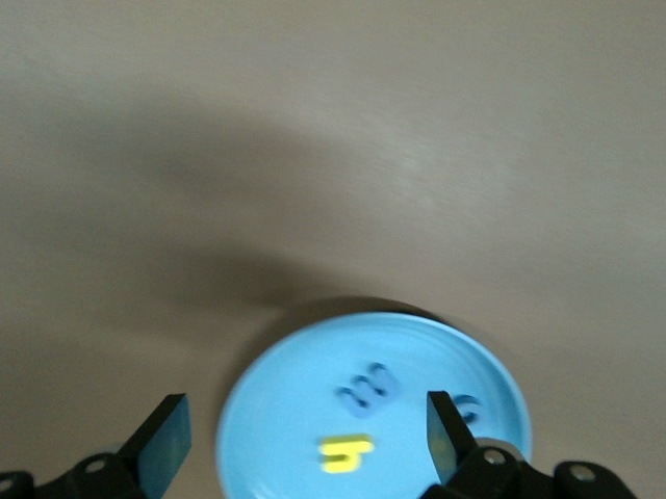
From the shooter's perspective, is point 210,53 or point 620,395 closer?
point 210,53

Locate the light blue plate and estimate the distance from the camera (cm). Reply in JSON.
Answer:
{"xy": [280, 417], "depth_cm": 26.3}

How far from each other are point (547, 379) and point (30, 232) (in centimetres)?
34.4

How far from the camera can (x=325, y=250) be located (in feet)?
0.81

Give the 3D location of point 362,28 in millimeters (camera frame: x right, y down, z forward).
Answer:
(15, -123, 221)

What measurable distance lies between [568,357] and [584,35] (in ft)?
0.65

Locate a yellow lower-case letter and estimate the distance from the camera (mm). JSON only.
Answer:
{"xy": [343, 454], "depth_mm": 269}

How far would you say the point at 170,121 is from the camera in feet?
0.75

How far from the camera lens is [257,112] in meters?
0.23

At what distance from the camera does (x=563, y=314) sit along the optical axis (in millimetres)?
262

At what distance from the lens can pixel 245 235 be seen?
24.4 cm

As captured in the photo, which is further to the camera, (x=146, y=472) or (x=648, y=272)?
(x=648, y=272)

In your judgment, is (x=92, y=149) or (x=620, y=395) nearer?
(x=92, y=149)

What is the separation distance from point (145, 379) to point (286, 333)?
0.10 m

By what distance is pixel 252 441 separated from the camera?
0.855 feet

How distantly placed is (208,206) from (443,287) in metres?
0.15

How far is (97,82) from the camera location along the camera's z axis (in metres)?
0.22

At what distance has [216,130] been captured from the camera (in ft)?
0.76

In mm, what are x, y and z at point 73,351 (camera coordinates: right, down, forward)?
(-169, 65, 257)
